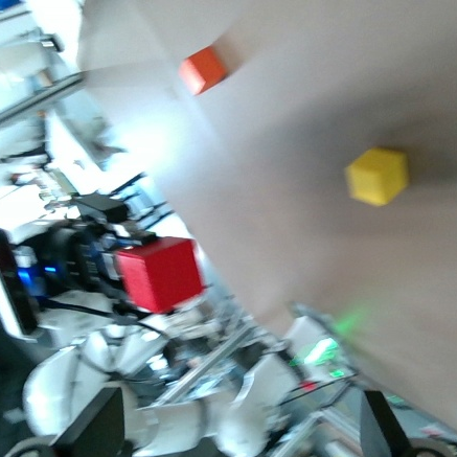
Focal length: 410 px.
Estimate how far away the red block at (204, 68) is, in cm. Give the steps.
True span ~ 7.4 cm
Opposite edges: (184, 82), (218, 59)
Span in pixels = sqrt((218 - 184)**2 + (82 - 59)**2) = 41 px
Distance = focal length * true span / span in pixels = 410 * 7.4 / 41 = 74.0 cm
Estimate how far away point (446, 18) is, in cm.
35.5
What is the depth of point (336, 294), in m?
0.91
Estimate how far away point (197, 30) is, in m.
0.67
